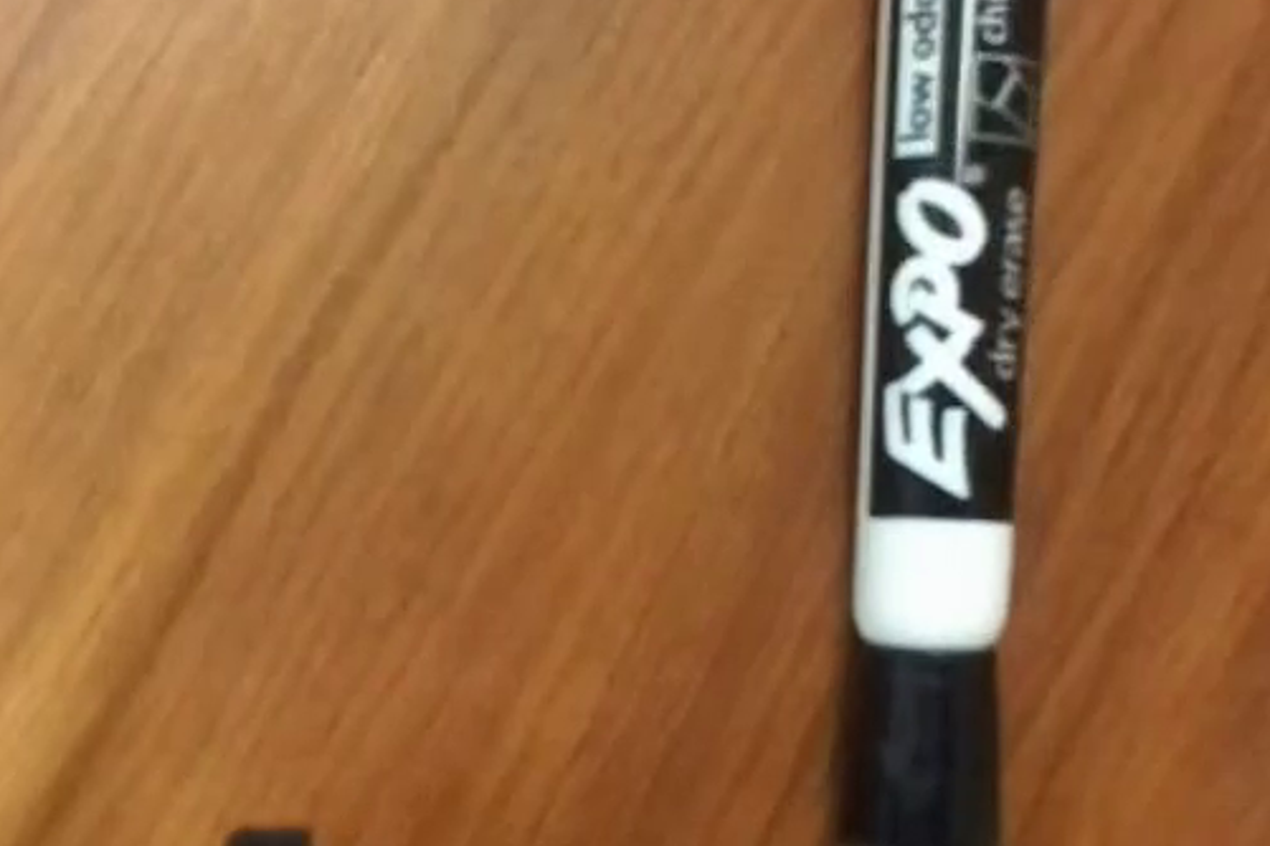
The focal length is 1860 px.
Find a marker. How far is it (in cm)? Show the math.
Position in the image: (949, 264)
Edge pixels: (866, 327), (1026, 337)
Size in the image = √((1026 − 866)² + (337 − 327)²) = 160 px
Actual size ≈ 1.7 cm
Distance = focal length × actual size ÷ size in the image = 1860 × 1.7 ÷ 160 = 19.8 cm
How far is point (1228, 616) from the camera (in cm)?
21.7
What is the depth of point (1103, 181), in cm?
21.1
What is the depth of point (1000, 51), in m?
0.195
